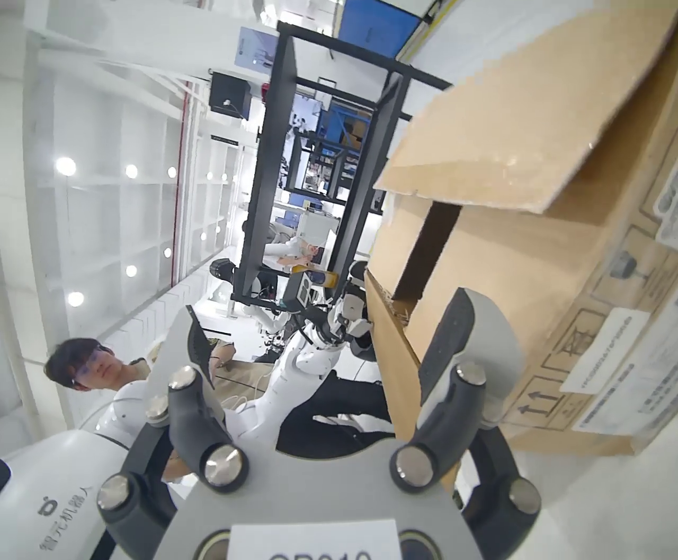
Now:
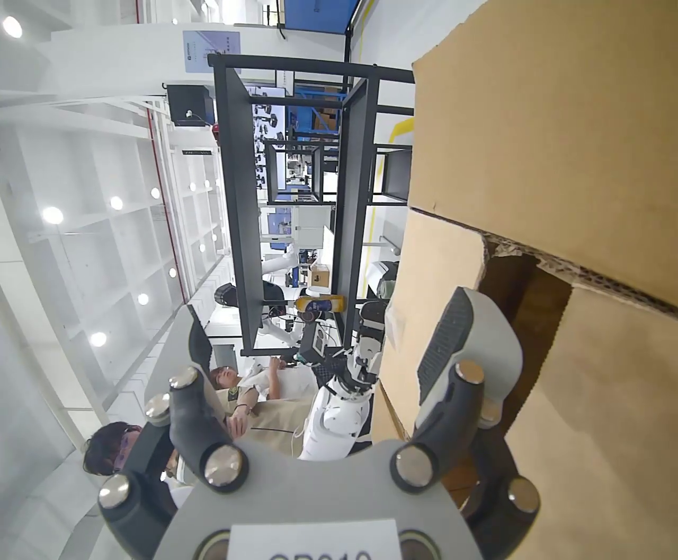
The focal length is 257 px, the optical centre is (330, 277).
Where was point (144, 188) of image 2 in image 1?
[162, 165]
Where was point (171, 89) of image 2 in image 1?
[216, 76]
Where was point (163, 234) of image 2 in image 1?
[168, 213]
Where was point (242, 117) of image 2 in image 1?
[287, 96]
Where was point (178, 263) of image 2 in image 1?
[176, 245]
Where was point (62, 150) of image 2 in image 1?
[95, 109]
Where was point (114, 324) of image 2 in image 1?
[95, 288]
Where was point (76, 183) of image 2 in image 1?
[98, 143]
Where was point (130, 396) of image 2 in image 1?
hidden
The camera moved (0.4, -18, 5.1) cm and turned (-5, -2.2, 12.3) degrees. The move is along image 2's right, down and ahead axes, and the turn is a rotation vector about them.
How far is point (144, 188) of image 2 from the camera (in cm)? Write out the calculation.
Match in image 1: (162, 165)
Lens distortion: small
Without the rotation = (162, 165) rotated by (5, 2.2, -12.3) degrees = (148, 179)
Parallax in y = 179 - 188 = -9 px, too small to triangulate
Estimated depth ≈ 478.2 cm
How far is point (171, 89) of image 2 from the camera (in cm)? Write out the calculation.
Match in image 1: (216, 76)
Lens distortion: too large to triangulate
Estimated depth ≈ 319.2 cm
